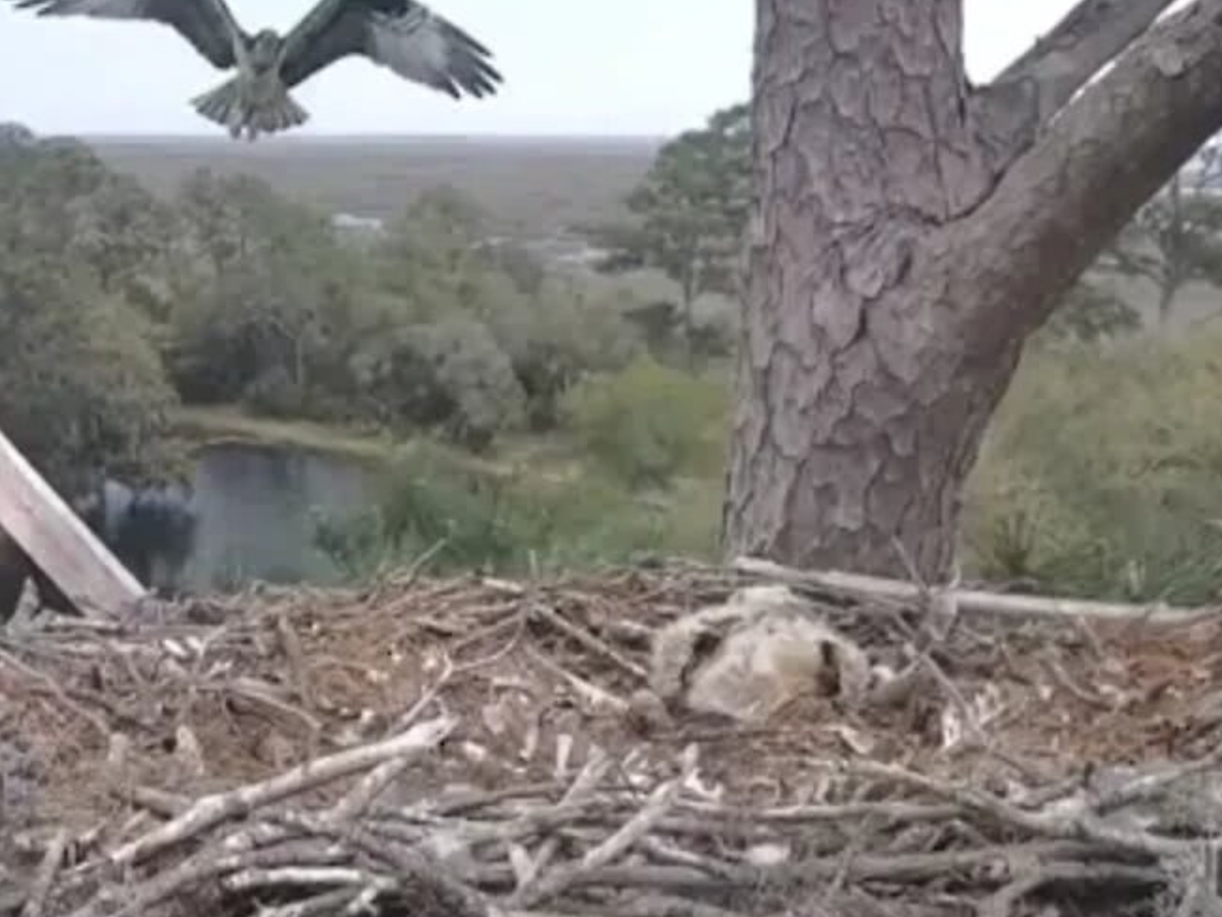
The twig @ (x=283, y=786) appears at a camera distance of 344.7 centimetres.
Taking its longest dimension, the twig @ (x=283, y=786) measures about 45.1 centimetres.
